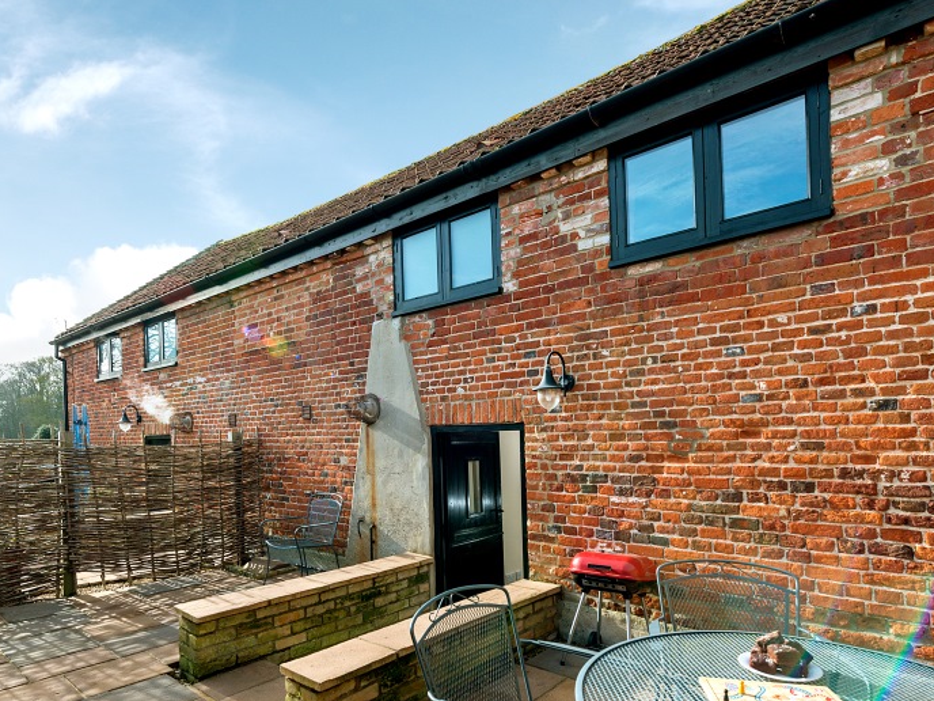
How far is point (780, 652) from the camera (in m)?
2.04
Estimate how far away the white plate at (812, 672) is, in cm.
208.5
